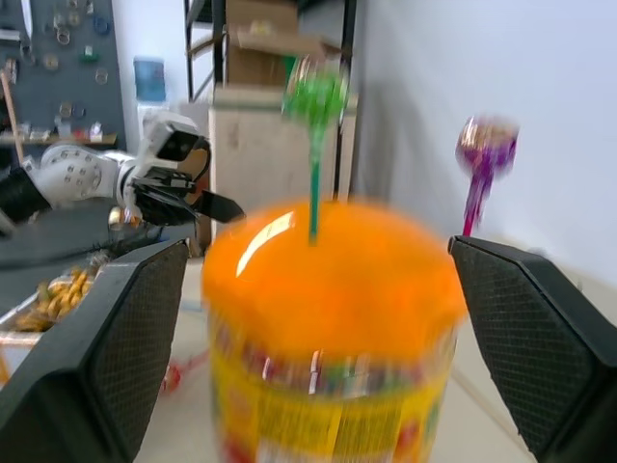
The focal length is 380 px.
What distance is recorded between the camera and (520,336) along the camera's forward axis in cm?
7.2

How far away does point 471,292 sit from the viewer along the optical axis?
0.307ft

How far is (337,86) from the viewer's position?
0.16 meters

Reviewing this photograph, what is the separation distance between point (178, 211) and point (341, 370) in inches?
9.86

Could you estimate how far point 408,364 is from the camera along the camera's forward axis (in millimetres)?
168

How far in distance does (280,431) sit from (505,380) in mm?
137

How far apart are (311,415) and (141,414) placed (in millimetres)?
123

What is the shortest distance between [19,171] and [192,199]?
181 millimetres

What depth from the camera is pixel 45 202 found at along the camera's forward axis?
15.62 inches

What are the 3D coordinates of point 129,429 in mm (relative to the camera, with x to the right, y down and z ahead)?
(-31, 36, 67)

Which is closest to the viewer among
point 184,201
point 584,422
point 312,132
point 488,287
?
point 584,422

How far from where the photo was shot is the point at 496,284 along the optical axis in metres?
0.08

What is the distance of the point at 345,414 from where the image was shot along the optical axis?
174 millimetres

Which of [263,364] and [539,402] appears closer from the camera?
[539,402]

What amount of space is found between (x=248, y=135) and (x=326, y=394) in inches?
36.93

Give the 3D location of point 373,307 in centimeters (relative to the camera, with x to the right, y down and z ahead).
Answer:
(3.1, 3.4, 16.2)

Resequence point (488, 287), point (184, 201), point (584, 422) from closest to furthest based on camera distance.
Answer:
point (584, 422) → point (488, 287) → point (184, 201)

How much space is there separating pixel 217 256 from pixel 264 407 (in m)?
0.08

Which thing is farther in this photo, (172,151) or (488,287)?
(172,151)

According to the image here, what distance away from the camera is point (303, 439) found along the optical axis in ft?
0.59

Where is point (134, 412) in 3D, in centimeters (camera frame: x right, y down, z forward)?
(-3.1, 3.4, 6.9)

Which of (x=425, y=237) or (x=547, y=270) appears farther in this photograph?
(x=425, y=237)

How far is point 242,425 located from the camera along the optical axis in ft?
0.65
